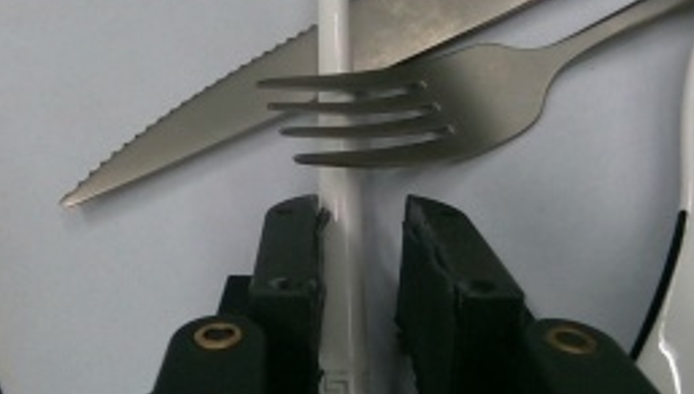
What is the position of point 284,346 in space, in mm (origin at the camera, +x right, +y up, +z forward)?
(-8, -18, 70)

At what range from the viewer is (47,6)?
0.136 meters

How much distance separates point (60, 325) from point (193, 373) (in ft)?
0.209

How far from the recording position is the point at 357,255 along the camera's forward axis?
0.093 meters

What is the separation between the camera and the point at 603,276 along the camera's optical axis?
0.112m

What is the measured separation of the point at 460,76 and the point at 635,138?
0.037 metres

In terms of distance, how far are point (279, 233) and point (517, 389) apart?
0.123 ft

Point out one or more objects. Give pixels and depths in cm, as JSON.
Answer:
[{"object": "knife", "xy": [433, 9], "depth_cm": 13.3}]

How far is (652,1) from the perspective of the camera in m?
0.129

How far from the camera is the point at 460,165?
0.120 m

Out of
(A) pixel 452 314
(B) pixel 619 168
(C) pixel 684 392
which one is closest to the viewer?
(A) pixel 452 314

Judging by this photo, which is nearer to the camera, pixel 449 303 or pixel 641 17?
pixel 449 303

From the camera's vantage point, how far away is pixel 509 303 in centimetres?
7.0

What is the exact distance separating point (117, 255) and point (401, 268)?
0.194 ft

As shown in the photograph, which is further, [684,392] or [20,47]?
[20,47]

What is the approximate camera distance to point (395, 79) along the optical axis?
125 mm

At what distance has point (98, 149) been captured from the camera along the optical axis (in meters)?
0.123

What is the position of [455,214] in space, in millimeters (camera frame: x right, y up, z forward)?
(16, -3, 90)
